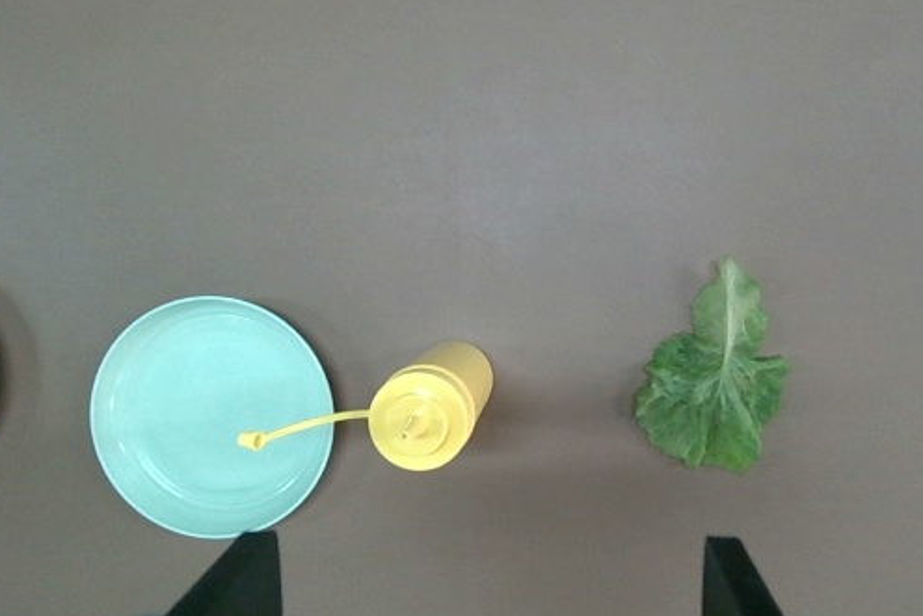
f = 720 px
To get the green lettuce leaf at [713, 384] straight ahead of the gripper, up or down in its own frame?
down
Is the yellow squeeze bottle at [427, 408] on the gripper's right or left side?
left
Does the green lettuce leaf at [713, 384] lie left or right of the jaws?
right
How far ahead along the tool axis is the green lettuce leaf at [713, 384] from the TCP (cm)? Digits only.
41.0
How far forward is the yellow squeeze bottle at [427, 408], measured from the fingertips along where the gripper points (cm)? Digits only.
26.6
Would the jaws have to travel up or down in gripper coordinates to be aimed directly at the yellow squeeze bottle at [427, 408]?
down
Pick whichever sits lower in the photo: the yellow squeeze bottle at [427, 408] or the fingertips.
the fingertips
